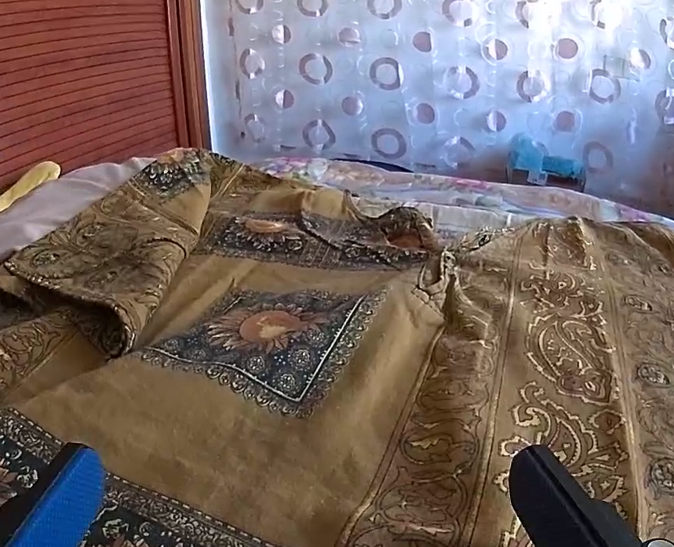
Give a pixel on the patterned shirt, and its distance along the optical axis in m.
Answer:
(388,403), 0.206 m

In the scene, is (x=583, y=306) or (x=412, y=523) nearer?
(x=412, y=523)

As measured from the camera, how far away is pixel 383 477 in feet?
0.564

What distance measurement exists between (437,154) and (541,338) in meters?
1.896

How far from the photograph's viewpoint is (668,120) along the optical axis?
159.2 cm

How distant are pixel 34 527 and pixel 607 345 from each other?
27.2 cm

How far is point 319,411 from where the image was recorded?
0.199 m

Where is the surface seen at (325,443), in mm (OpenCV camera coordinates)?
(-4, 67, 185)

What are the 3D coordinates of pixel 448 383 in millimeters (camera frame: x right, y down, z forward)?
(52, 50, 217)

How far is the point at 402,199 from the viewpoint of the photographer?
1.249m

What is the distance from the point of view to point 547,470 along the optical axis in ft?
0.289

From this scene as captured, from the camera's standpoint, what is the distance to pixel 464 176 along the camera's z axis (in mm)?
2040

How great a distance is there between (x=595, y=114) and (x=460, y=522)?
202.5 centimetres

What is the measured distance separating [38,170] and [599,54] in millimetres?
1955

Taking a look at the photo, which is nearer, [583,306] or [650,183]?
[583,306]

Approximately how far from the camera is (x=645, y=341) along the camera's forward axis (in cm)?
24.4

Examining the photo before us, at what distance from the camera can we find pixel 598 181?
1819 mm

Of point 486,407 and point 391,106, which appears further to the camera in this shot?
point 391,106
